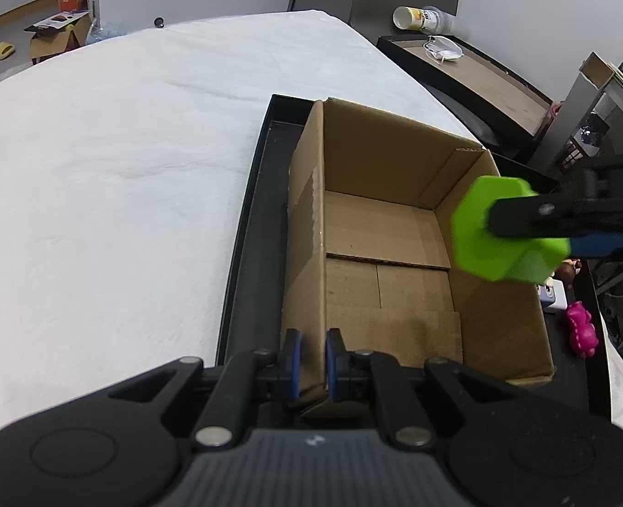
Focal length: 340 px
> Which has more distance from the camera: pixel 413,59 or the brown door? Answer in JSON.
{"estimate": null}
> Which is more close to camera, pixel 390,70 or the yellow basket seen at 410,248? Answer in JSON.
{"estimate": null}
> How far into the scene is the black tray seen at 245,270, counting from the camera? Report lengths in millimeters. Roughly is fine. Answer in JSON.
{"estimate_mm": 260}
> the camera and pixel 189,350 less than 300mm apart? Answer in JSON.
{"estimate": true}
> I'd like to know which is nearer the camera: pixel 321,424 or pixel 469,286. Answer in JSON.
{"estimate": "pixel 321,424"}
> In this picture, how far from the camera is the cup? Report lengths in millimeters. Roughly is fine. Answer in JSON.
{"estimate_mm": 160}
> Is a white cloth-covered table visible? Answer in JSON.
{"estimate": true}
